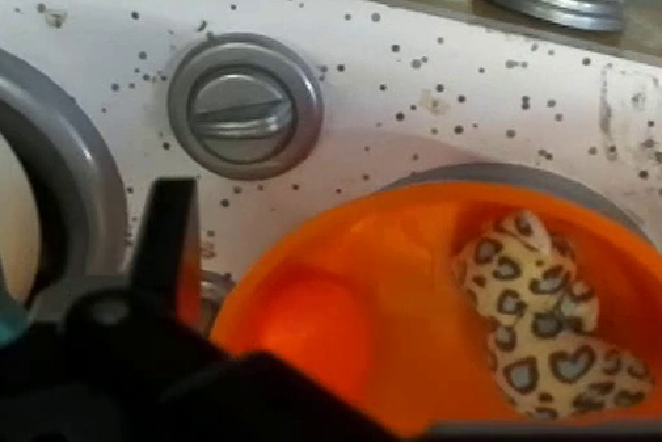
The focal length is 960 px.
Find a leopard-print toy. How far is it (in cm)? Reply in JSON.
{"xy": [556, 341], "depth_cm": 28.6}
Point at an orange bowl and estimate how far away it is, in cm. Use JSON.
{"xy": [408, 374], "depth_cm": 34.3}
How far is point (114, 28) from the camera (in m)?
0.33
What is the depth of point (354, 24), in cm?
31.9
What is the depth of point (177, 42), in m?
0.33
